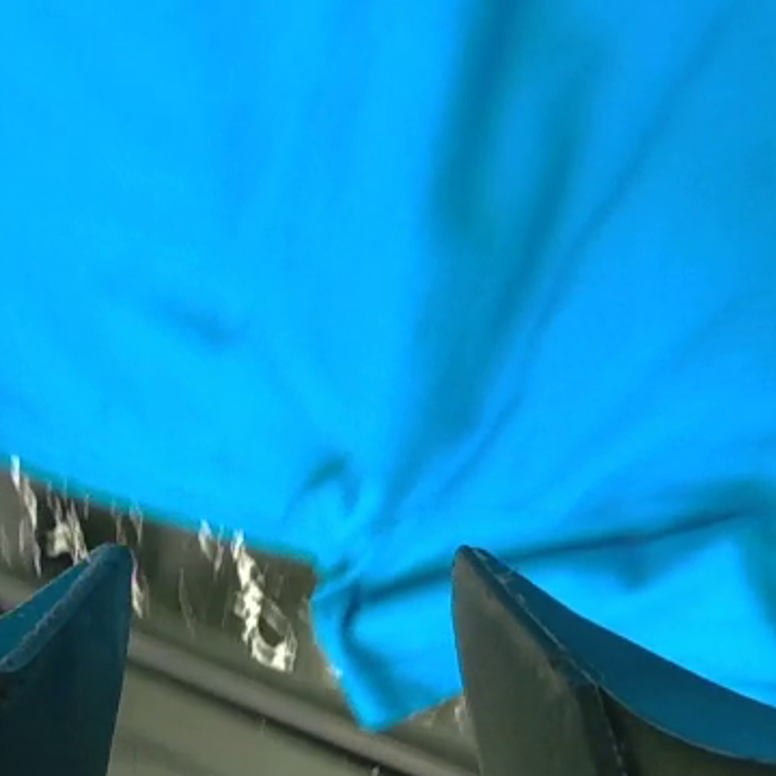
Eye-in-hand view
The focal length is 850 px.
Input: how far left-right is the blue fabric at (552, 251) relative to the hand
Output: right: 7.1 cm
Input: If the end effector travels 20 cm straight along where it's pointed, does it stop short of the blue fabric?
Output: no
